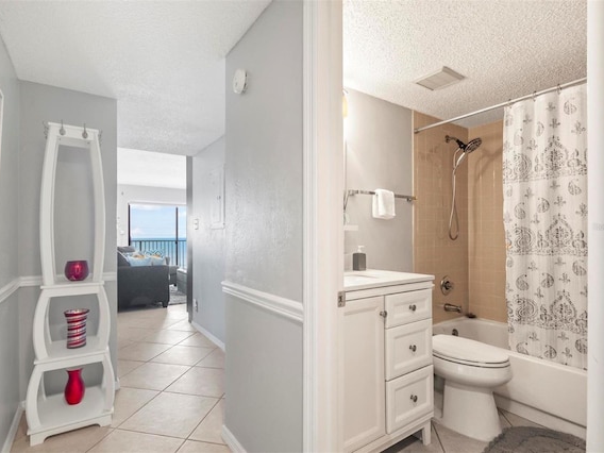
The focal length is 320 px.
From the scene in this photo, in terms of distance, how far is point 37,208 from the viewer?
2.17 meters

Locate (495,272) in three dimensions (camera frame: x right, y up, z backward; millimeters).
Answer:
(1840, -442, -3142)

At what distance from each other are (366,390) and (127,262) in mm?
4799

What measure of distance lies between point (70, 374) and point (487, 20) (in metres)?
3.25

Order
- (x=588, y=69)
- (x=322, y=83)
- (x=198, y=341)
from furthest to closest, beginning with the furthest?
(x=198, y=341) → (x=322, y=83) → (x=588, y=69)

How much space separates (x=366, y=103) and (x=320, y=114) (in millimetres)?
1437

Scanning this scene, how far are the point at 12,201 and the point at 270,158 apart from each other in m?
1.72

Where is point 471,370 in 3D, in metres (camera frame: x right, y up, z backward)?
(1.00, -0.86, -1.95)

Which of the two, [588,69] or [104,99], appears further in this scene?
[104,99]

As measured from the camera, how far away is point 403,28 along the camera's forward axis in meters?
1.71

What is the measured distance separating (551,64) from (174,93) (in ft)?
8.41

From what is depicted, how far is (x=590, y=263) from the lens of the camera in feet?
1.76

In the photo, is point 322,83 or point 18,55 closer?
point 322,83

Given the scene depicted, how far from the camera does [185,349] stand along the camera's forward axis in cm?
332

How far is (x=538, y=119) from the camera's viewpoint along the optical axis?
2232 mm

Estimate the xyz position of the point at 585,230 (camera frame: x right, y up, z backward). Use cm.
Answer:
(175, -2, -205)

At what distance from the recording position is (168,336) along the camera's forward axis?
3.74m

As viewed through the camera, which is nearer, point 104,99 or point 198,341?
point 104,99

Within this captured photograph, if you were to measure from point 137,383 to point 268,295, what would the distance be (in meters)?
1.87

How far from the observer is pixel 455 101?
268 centimetres

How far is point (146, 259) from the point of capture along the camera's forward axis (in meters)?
5.39

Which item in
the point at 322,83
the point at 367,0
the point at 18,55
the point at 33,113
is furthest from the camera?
the point at 33,113

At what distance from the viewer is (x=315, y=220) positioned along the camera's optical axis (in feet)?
4.03
